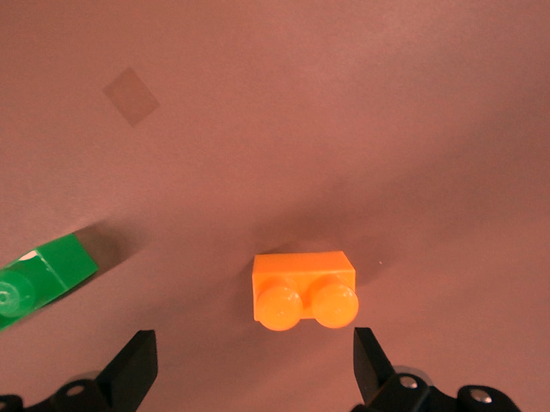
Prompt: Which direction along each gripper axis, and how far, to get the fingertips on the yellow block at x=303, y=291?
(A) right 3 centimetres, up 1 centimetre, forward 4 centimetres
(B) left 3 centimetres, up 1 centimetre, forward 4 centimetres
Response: (A)

